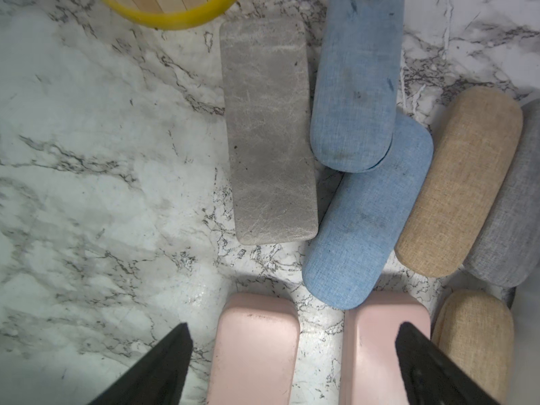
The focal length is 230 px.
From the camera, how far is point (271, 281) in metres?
0.21

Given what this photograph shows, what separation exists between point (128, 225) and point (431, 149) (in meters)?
0.26

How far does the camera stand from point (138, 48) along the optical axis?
20.3cm

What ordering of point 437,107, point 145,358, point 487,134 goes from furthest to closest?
point 437,107 → point 487,134 → point 145,358

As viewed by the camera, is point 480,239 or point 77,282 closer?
point 480,239

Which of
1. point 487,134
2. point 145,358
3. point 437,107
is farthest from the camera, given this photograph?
point 437,107

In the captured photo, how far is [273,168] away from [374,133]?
0.07 m

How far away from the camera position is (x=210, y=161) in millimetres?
206

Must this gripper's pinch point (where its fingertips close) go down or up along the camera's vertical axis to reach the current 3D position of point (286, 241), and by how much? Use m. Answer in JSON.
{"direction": "up", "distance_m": 0.023}

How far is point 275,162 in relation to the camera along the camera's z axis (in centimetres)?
17.3

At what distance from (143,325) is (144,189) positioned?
0.375 feet

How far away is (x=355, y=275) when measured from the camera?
172 mm

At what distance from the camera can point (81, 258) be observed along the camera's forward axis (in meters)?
0.21

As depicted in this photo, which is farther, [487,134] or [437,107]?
[437,107]

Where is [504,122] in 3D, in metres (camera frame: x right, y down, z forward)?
(0.192, -0.062, 0.170)

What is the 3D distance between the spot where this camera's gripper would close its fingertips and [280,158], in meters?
0.11

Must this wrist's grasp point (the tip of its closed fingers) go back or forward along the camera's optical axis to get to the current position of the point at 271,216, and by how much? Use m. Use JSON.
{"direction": "forward", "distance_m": 0.079}

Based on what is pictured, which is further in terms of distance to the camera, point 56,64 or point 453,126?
point 56,64

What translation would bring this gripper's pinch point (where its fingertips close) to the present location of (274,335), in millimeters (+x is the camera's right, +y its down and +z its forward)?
(-3, 48, 85)

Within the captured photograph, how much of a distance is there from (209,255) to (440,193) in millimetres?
203

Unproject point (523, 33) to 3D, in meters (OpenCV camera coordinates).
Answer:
(0.239, -0.150, 0.196)

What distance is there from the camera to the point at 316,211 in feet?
0.57

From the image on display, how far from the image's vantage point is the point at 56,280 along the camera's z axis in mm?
211

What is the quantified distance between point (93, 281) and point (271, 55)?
23.2cm

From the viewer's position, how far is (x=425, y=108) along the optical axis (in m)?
0.20

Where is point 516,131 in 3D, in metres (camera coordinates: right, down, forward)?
(0.202, -0.055, 0.170)
